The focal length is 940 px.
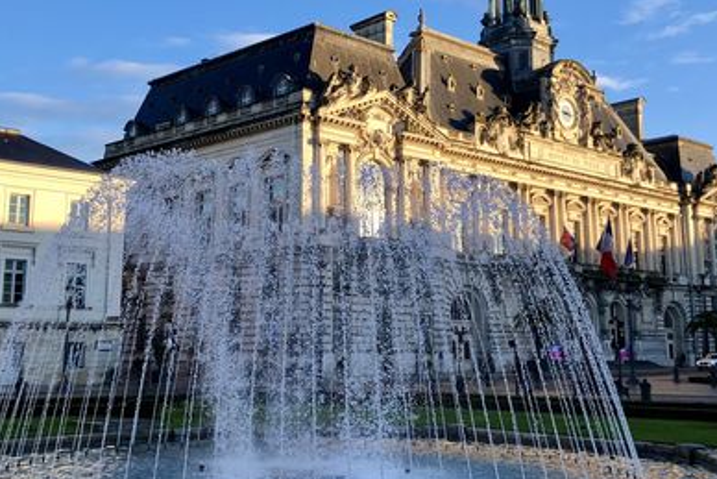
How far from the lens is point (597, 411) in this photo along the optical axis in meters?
32.6

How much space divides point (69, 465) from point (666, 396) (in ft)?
92.2

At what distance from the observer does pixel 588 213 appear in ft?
255

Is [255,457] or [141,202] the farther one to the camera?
[141,202]

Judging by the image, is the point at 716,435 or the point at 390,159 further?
the point at 390,159

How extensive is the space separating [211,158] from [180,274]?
20.1 metres

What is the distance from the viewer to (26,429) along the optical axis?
2636cm

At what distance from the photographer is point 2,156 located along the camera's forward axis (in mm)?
44779

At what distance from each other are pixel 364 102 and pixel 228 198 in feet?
33.4

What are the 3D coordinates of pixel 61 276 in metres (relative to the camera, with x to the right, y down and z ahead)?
(-14.23, 1.76, 45.31)

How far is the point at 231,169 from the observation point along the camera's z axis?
5716cm

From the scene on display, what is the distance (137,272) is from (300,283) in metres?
14.5

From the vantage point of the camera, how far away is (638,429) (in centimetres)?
2748

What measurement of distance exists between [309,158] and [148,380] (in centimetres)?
1520

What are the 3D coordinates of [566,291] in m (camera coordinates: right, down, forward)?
(4.64, 1.15, 21.25)

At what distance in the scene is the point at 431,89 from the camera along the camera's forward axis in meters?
66.7

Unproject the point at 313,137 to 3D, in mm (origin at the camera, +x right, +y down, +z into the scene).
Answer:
(-2620, -5891, 54449)

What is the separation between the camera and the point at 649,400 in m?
34.1

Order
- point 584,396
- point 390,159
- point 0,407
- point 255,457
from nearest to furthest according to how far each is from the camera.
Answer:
point 255,457 → point 0,407 → point 584,396 → point 390,159

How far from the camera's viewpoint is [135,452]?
22640mm

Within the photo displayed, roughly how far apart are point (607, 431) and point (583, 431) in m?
0.68

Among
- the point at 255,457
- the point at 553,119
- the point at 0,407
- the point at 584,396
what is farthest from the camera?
the point at 553,119

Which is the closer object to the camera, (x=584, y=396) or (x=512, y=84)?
(x=584, y=396)
